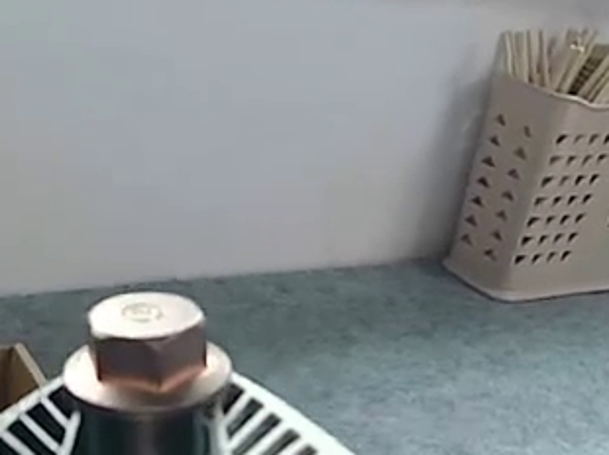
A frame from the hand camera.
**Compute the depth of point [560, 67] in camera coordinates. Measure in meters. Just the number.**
0.672

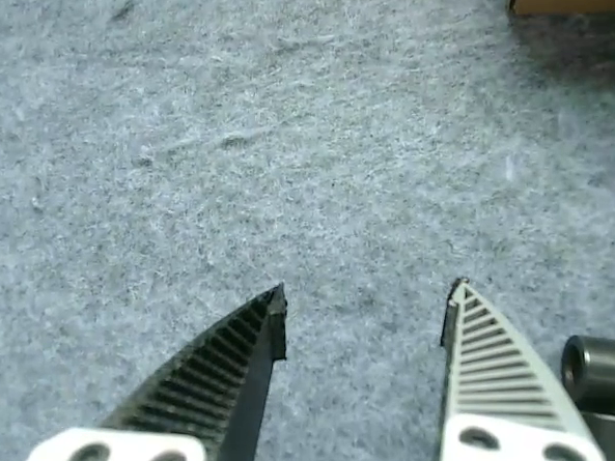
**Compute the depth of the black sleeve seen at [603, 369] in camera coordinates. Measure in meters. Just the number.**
0.119

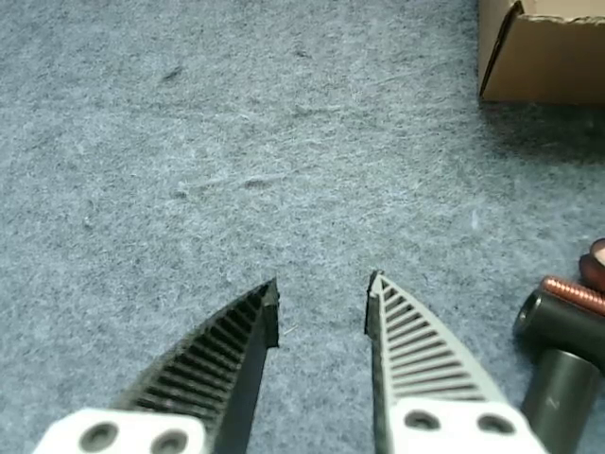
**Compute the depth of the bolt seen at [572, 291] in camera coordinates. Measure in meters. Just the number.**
0.149

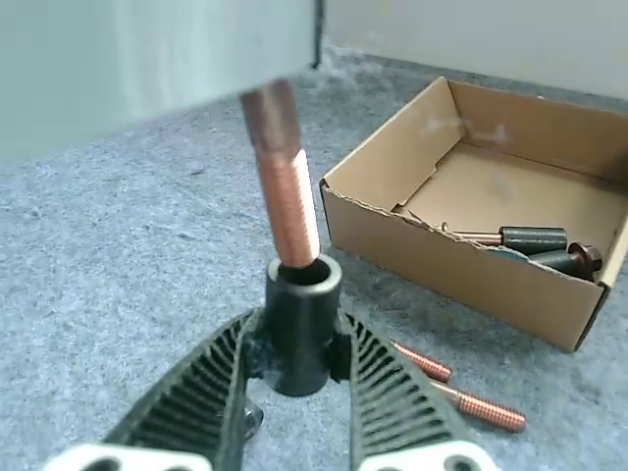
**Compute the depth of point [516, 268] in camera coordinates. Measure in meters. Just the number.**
0.204

